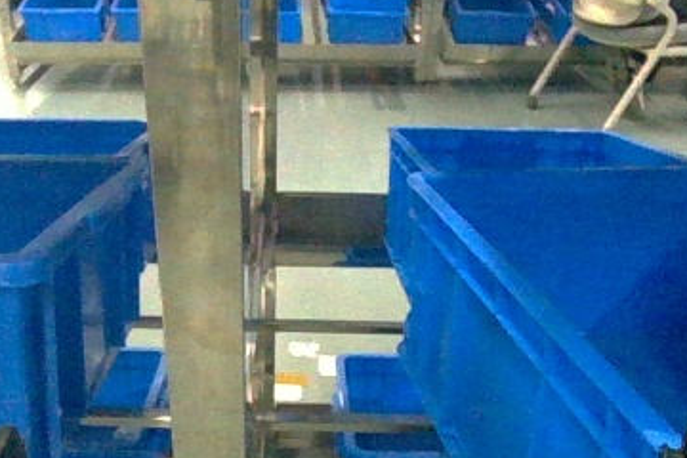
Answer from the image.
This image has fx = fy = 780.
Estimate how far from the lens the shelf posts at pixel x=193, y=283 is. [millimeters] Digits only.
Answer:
338
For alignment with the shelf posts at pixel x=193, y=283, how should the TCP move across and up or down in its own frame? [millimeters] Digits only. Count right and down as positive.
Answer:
(-48, 103)
